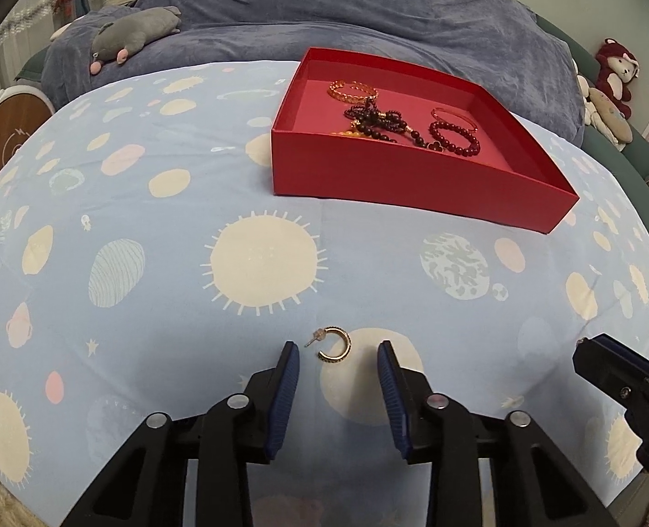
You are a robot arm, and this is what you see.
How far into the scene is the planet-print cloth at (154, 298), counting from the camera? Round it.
13 centimeters
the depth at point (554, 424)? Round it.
11 centimeters
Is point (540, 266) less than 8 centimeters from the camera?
no
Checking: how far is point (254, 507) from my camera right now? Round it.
8 centimeters
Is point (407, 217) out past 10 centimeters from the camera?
yes
